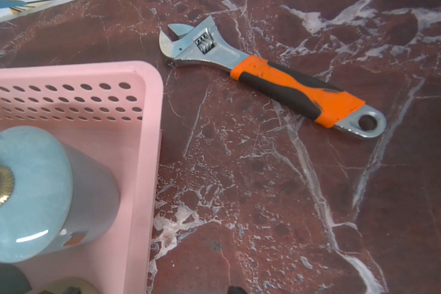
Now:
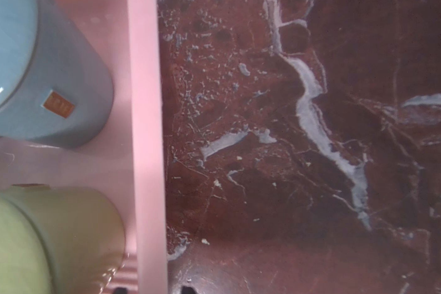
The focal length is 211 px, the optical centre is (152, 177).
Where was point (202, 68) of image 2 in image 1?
[266, 258]
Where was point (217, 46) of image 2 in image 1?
[277, 238]
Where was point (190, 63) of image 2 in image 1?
[254, 252]
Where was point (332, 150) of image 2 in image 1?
out of view
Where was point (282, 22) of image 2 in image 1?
[335, 223]
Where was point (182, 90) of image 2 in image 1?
[249, 277]
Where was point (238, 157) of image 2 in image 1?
out of view
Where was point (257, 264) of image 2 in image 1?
out of view
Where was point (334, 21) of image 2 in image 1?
[381, 227]
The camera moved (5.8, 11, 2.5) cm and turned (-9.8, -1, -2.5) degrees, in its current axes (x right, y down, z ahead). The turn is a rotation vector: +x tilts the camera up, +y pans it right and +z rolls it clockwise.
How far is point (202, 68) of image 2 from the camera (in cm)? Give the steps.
In image 1: (266, 258)
Lens distortion: small, but non-square pixels can throw off triangulation
Estimated depth ≈ 15.4 cm
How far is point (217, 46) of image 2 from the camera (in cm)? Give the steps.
In image 1: (277, 238)
Lens distortion: small, but non-square pixels can throw off triangulation
Estimated depth ≈ 15.2 cm
